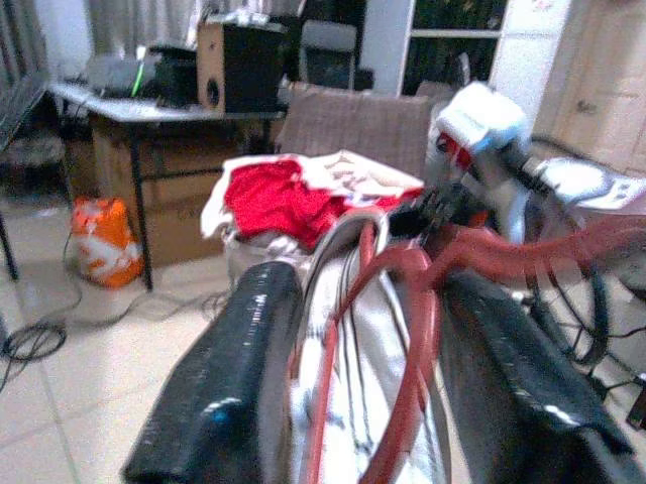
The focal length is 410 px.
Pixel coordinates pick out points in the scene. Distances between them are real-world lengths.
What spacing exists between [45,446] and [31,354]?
368 millimetres

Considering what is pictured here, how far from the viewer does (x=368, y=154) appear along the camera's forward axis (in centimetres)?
102.9

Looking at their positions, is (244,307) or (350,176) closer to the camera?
(244,307)

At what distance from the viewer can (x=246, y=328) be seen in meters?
0.068

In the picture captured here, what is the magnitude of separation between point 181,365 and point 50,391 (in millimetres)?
1349

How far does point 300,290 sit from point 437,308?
3.1cm

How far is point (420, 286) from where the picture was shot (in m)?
0.087

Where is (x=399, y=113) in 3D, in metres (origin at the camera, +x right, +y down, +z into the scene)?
(0.183, -0.319, 1.027)

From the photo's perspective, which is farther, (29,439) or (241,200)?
(29,439)

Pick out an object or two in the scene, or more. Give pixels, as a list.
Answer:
- red hanger (421, 335)

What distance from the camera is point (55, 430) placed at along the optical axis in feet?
3.343

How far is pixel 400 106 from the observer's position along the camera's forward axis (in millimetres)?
1028

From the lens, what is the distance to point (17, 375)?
1159 millimetres

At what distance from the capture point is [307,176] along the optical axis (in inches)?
31.03

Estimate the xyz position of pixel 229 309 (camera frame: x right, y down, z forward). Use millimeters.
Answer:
(-18, 13, 75)

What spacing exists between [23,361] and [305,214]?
1114 millimetres

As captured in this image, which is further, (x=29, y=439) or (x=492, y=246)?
(x=29, y=439)

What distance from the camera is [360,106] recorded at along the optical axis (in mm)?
1030
